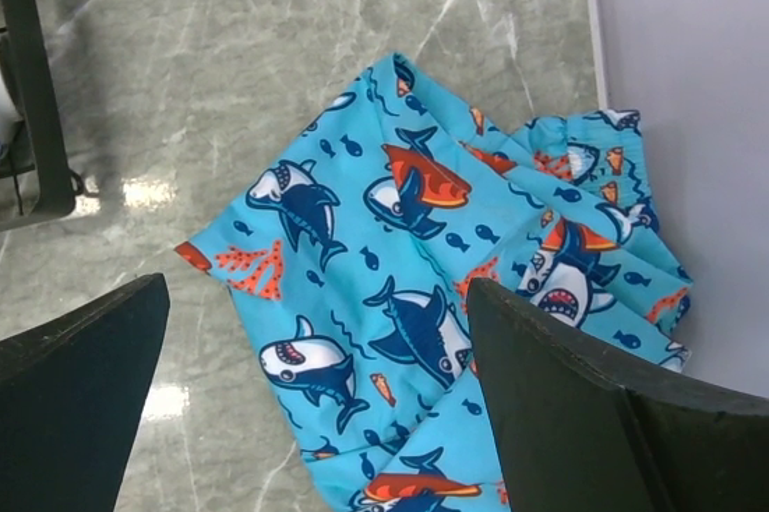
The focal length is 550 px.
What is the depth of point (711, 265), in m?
0.34
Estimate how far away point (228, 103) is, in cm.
37.8
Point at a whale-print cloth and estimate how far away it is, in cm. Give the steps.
Pixel: (348, 254)
Edges: (300, 445), (638, 126)
Span in the image = √((638 - 300)² + (445 - 126)²) = 465 px
Physical span ≈ 28.8 cm
Distance = focal length · physical span / span in the image = 550 · 28.8 / 465 = 34.1 cm
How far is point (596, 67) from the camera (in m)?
0.39
